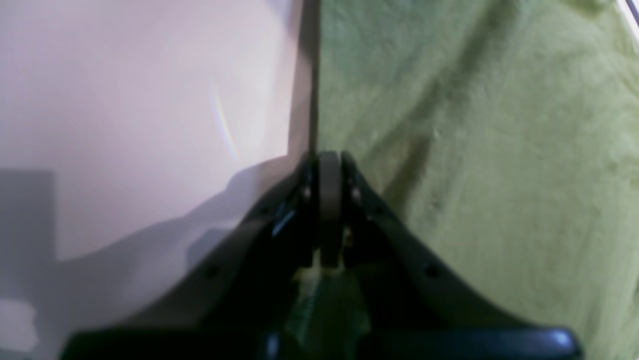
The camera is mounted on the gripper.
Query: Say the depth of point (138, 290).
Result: 9.5 cm
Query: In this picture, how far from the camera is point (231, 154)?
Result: 10.7 cm
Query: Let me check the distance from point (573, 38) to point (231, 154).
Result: 26.9 cm
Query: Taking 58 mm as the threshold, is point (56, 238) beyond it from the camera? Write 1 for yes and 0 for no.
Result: 1
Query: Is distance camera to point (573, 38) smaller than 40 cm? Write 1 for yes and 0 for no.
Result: 1
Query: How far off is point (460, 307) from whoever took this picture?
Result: 5.4 cm
